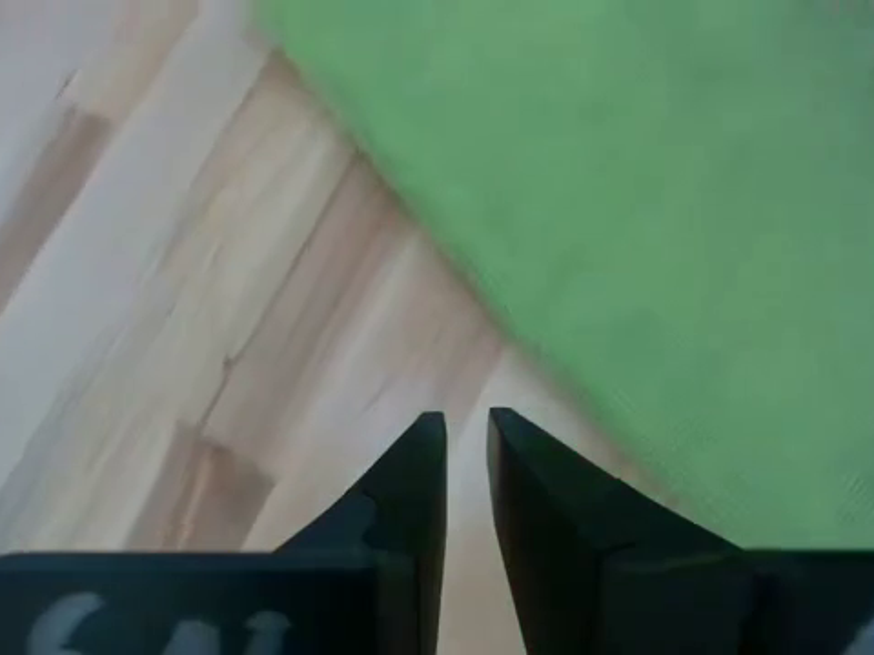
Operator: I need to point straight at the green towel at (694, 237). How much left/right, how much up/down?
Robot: right: 8.0 centimeters and up: 2.1 centimeters
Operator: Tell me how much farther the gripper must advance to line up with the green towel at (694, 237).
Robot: around 8.7 centimeters
